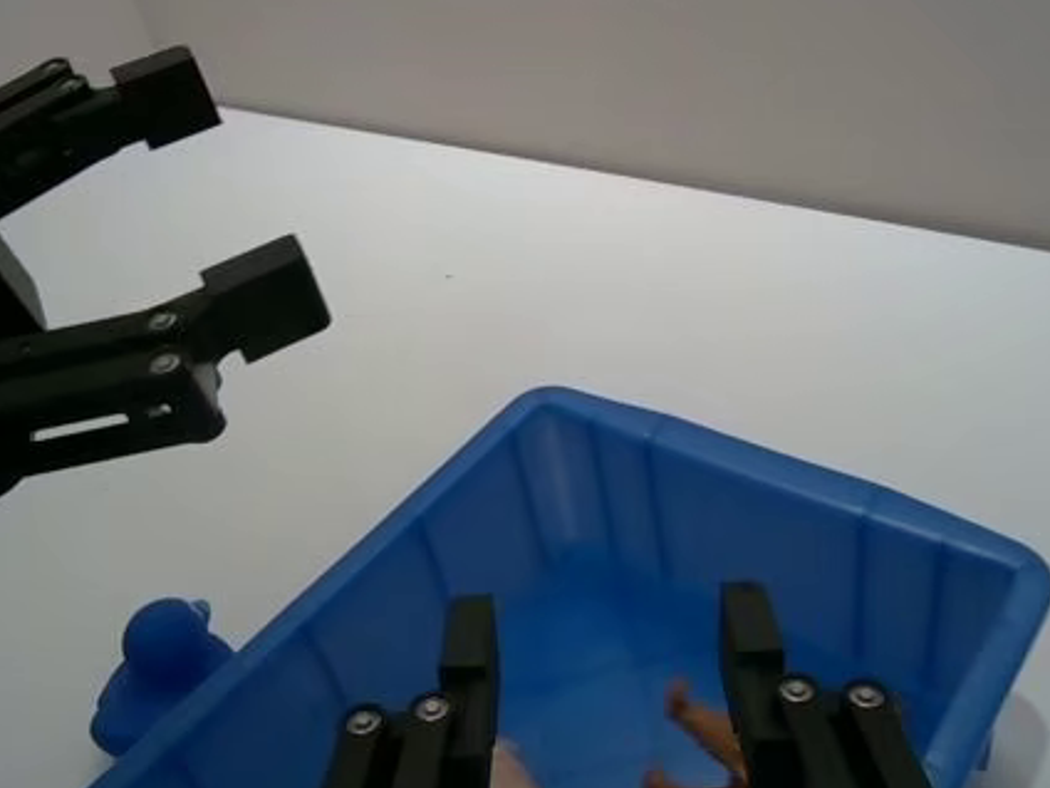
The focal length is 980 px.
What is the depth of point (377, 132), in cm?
75.1
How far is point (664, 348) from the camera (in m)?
0.479
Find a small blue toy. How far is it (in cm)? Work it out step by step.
Pixel: (169, 645)
Endpoints: (94, 715), (208, 612)
Size in the image = √((208 - 94)² + (715 - 612)²) = 154 px
True size ≈ 5.0 cm
Distance = focal length · true size / size in the image = 980 · 5.0 / 154 = 31.8 cm
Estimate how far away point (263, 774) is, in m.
0.277
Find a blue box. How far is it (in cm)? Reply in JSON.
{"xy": [603, 516], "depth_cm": 36.0}
